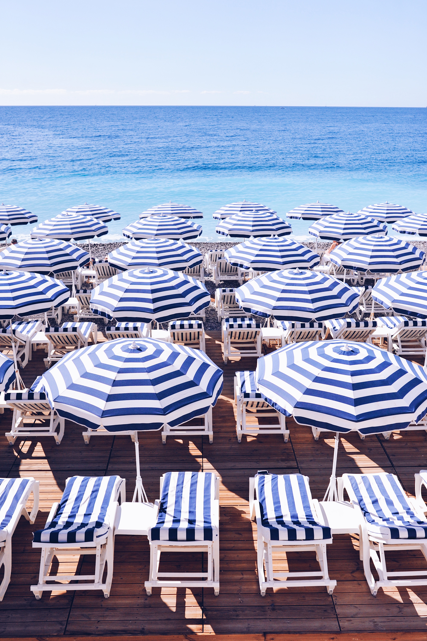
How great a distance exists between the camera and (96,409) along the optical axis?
393 cm

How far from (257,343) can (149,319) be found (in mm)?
2624

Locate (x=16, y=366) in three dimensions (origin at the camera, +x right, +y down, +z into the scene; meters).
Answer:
(-3.56, 0.83, 7.97)

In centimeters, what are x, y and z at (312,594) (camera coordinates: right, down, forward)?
(93, 258, 414)

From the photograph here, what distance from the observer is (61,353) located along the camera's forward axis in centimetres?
857

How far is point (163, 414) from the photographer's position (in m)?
3.94

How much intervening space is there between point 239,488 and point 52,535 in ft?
7.71

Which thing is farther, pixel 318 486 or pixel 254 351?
pixel 254 351

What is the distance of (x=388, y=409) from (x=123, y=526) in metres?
2.85

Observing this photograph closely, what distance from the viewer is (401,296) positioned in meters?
7.02

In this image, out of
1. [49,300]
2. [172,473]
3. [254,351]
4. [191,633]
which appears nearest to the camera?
[191,633]

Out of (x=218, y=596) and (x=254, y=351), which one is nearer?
(x=218, y=596)

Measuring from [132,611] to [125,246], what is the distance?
6.96 meters

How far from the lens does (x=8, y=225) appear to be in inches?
575

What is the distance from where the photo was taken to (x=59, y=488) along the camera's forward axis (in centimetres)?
545

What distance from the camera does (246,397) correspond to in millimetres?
6094

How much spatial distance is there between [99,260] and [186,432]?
10.5 metres

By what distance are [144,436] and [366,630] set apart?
3655 mm

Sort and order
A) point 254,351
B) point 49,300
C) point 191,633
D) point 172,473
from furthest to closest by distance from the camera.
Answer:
point 254,351 → point 49,300 → point 172,473 → point 191,633

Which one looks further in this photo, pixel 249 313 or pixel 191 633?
pixel 249 313

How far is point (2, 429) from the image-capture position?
659 cm

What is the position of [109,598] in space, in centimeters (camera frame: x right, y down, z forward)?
(-96, 258, 409)

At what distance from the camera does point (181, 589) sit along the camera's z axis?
4.22 metres
